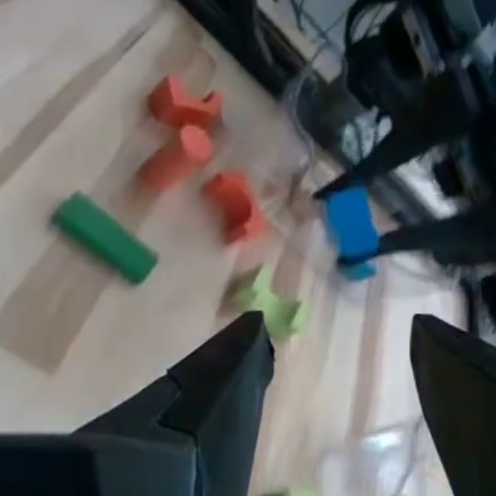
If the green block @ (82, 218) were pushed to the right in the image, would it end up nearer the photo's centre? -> yes
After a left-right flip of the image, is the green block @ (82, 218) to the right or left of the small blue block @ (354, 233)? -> right
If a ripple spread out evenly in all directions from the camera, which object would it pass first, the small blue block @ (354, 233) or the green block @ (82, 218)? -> the small blue block
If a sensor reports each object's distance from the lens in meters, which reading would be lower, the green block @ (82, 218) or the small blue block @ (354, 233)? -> the small blue block
